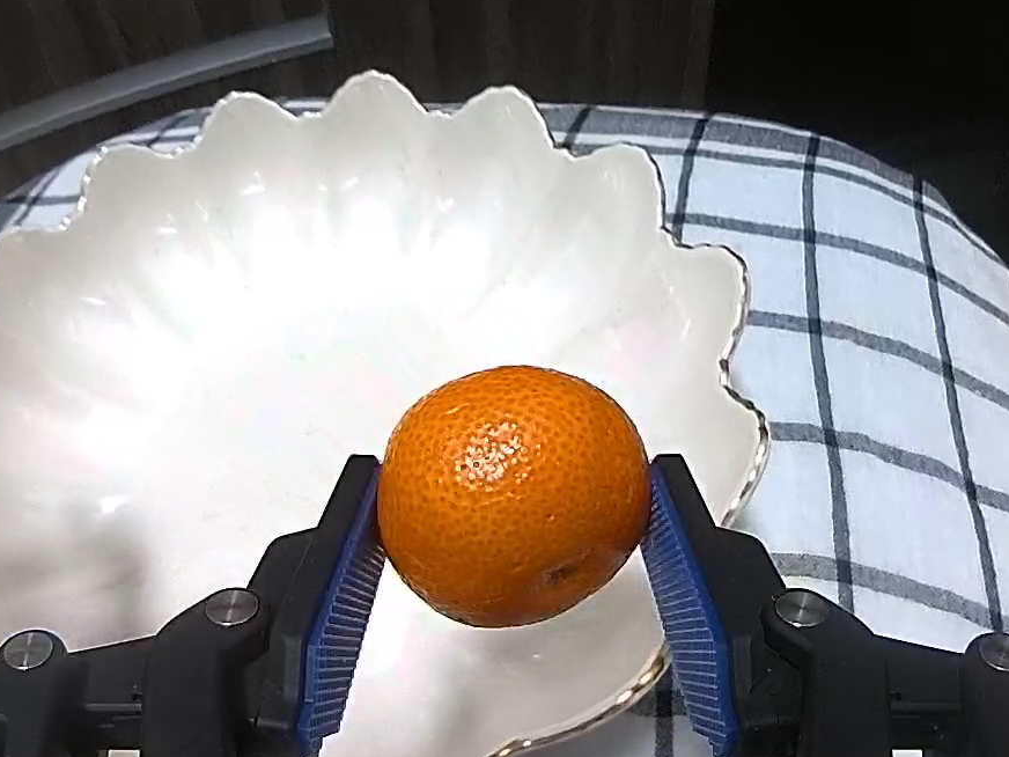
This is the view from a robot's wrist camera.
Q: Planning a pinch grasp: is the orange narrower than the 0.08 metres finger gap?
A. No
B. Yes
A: B
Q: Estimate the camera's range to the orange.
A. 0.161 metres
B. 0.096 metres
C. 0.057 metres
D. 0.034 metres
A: B
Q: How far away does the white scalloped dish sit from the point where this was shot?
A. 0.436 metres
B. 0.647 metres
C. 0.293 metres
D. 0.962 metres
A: C
